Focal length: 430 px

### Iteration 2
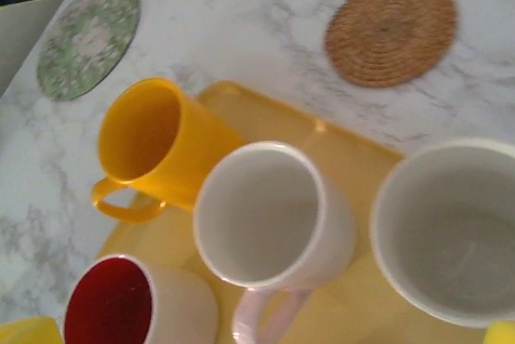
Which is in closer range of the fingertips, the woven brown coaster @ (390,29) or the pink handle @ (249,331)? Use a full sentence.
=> If you compare the woven brown coaster @ (390,29) and the pink handle @ (249,331), the one nearest the gripper jaws is the pink handle.

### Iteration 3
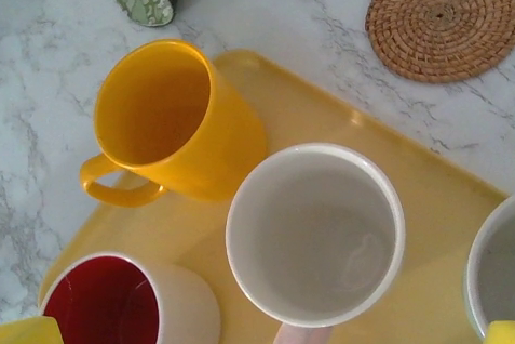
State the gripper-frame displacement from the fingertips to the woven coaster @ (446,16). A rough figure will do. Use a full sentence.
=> The fingertips will meet the woven coaster @ (446,16) after a gripper-frame move of 12 cm right, 5 cm up and 25 cm forward.
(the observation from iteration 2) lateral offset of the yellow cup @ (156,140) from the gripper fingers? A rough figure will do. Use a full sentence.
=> In the left-right direction, the yellow cup @ (156,140) is displaced from the claw by 10 cm left.
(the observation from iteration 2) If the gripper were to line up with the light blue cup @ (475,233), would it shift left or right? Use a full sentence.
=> To center on the light blue cup @ (475,233), the arm must translate right.
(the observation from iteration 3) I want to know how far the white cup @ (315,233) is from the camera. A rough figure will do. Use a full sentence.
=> The distance from the camera to the white cup @ (315,233) is 28 cm.
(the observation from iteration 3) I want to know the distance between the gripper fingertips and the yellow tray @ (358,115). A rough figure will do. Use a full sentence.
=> The straight-line distance between the gripper tips and the yellow tray @ (358,115) is 23 cm.
